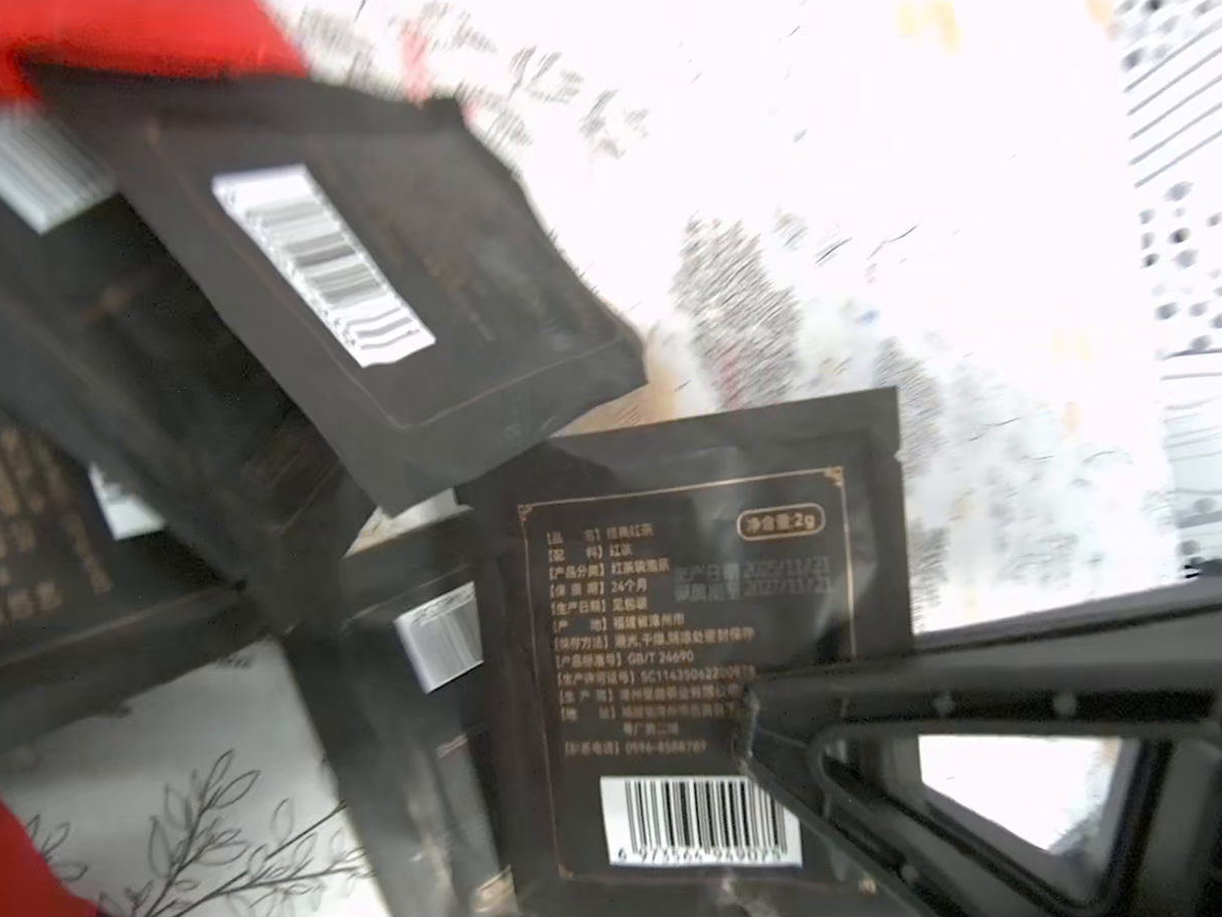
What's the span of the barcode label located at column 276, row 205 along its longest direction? 37mm.
